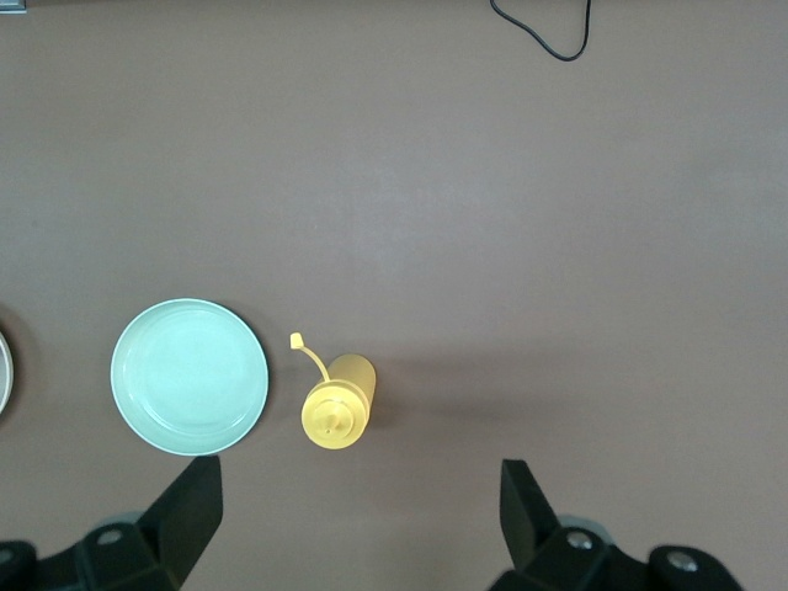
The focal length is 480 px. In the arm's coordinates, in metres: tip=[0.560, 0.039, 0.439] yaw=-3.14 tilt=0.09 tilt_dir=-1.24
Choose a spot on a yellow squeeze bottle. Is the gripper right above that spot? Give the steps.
Yellow squeeze bottle: pixel (335, 413)
Spot straight below the gripper: (395, 332)
Gap right in the picture ~ -0.052 m
Gap up in the picture ~ -0.055 m
Picture right, in the arm's axes = (cos(yaw), sin(yaw)) = (cos(-3.14), sin(-3.14)) = (-1.000, -0.002)
Picture up, in the arm's axes = (-sin(yaw), cos(yaw)) = (0.002, -1.000)
Move = gap right * picture right + gap up * picture up = -0.052 * (-1.000, -0.002) + (-0.055) * (0.002, -1.000) = (0.052, 0.055) m
Target = tip + move = (0.560, 0.039) + (0.052, 0.055) = (0.612, 0.094) m
Distance to move = sqrt(0.052**2 + 0.055**2) = 0.076 m
Lined up (within 0.02 m)? 0.076 >= 0.02, so no
